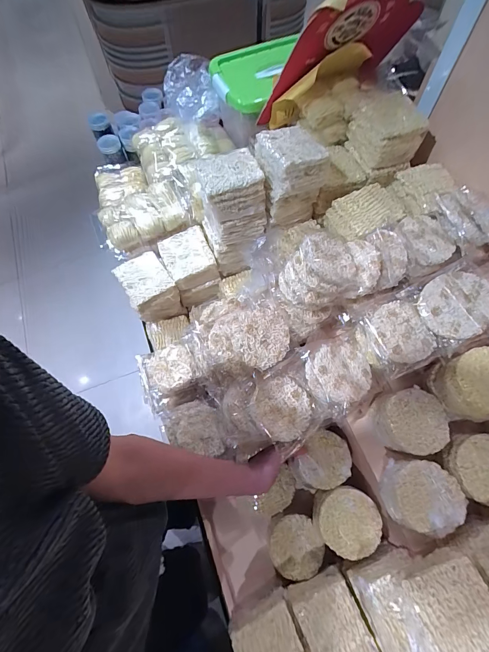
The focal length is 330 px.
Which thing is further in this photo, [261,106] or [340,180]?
[261,106]

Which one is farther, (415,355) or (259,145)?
(259,145)

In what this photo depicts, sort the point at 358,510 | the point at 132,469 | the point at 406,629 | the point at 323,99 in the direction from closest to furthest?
1. the point at 132,469
2. the point at 406,629
3. the point at 358,510
4. the point at 323,99

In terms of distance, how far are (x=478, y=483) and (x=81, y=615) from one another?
1.955 feet

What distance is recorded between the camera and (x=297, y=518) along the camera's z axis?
2.273ft

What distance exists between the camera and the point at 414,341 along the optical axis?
0.575m

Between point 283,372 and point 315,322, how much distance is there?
0.124 meters

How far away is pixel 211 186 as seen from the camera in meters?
0.627

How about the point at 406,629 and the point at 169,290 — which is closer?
the point at 406,629

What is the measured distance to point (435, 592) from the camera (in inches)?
17.34

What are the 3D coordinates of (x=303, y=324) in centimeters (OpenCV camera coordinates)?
(11.9, -0.2, 65.5)

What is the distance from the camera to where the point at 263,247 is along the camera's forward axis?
74.7 centimetres

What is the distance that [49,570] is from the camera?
275mm

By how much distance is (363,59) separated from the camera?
2.327 ft

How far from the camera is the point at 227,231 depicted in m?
0.710

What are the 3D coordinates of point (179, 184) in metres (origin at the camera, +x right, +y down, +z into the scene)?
(-0.165, -0.361, 0.831)

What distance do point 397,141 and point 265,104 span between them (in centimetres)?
32.2

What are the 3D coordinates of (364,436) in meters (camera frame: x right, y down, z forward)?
(0.245, 0.224, 0.664)

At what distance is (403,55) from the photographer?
3.496 ft

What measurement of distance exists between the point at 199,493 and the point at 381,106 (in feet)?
2.715

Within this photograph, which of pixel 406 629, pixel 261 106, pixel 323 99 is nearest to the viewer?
pixel 406 629

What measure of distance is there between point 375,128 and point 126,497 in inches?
32.57

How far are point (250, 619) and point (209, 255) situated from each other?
2.358 ft
